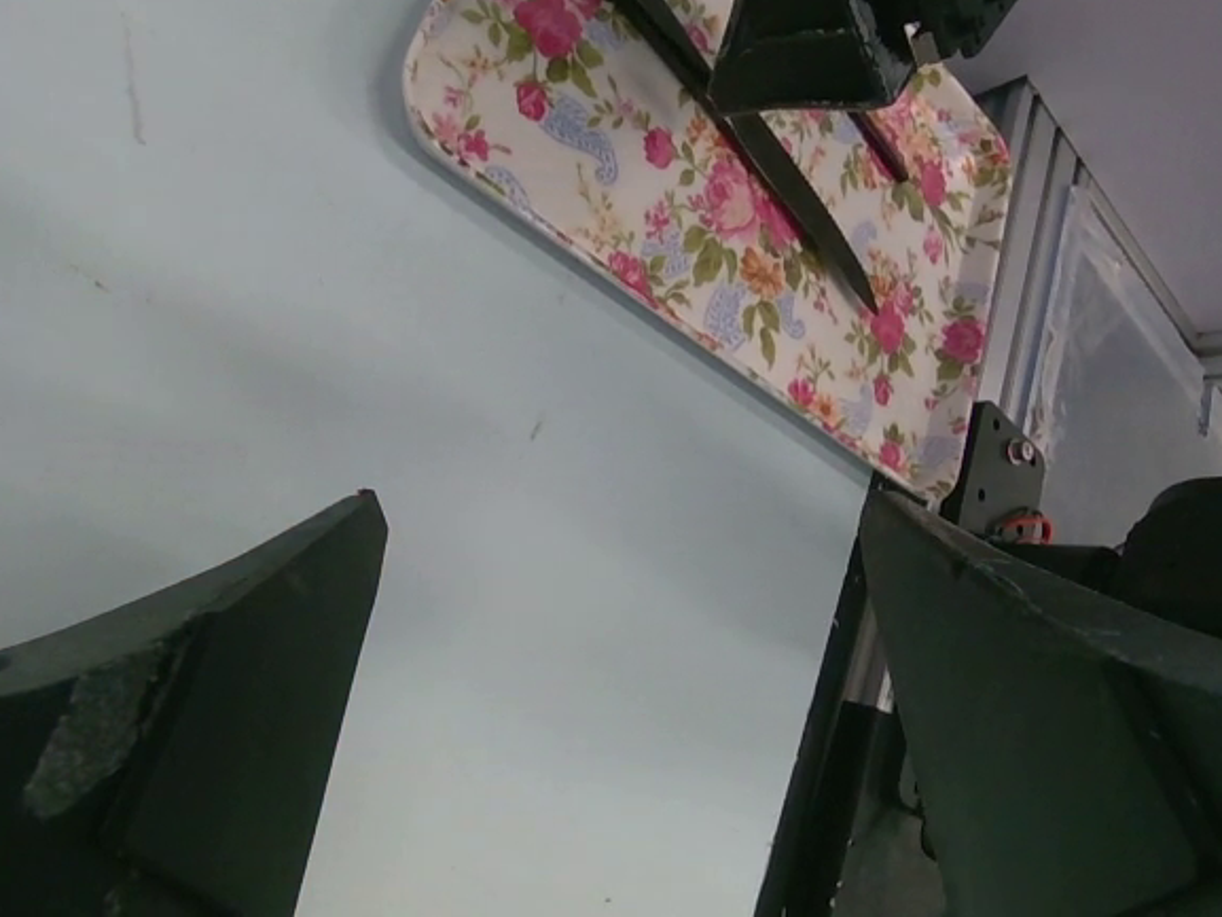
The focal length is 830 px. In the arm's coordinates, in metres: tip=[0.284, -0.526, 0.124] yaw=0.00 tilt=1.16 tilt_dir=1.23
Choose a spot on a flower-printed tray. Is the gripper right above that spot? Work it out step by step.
Flower-printed tray: at (538, 92)
Spot straight below the gripper: (388, 530)
Error right in the image ≈ 0.041 m
Error up in the image ≈ 0.145 m
Image right, in the arm's axes = (cos(yaw), sin(yaw)) = (cos(0.00), sin(0.00)) = (1.000, 0.000)
Image up, in the arm's axes = (-sin(yaw), cos(yaw)) = (0.000, 1.000)
Move = error right * image right + error up * image up = 0.041 * (1.000, 0.000) + 0.145 * (0.000, 1.000) = (0.041, 0.145) m
Goal = tip + move = (0.284, -0.526) + (0.041, 0.145) = (0.325, -0.381) m
Distance to move = sqrt(0.041^2 + 0.145^2) = 0.151 m
Lined up (within 0.02 m)? 0.151 >= 0.02, so no
